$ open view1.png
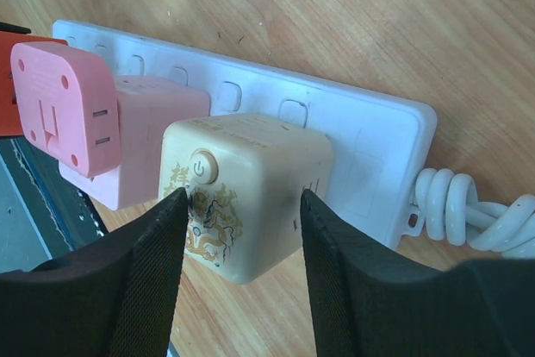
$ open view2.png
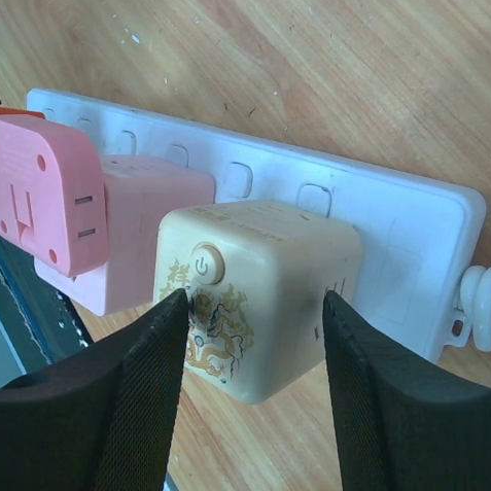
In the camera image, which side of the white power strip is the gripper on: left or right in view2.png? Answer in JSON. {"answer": "left"}
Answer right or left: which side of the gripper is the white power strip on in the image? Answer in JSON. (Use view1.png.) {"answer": "right"}
